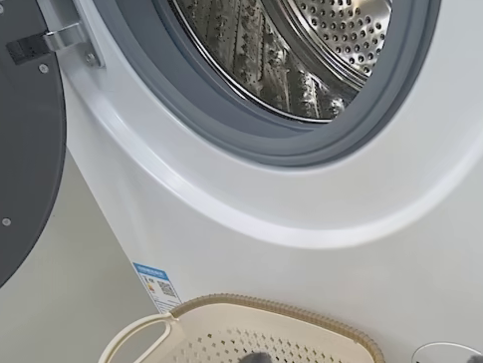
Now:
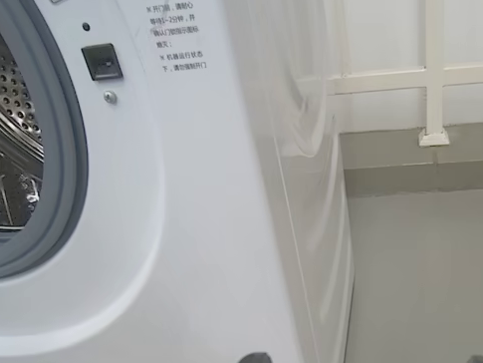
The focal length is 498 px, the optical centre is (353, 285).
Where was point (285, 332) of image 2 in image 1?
out of view
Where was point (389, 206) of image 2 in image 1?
out of view
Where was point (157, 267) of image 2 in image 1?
[467, 182]
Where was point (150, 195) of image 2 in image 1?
out of view
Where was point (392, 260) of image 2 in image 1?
out of view
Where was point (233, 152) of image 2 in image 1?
out of view
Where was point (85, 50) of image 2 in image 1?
out of view
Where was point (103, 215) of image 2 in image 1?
[422, 115]
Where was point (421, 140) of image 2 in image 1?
out of view
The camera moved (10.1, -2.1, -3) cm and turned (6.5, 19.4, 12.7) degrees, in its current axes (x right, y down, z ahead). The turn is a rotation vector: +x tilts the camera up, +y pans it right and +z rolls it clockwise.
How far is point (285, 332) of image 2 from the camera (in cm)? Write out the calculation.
In image 1: out of view, so can't triangulate
Depth ≈ 43.1 cm
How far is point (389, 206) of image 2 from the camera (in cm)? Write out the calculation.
In image 1: out of view, so can't triangulate
Depth ≈ 110.3 cm
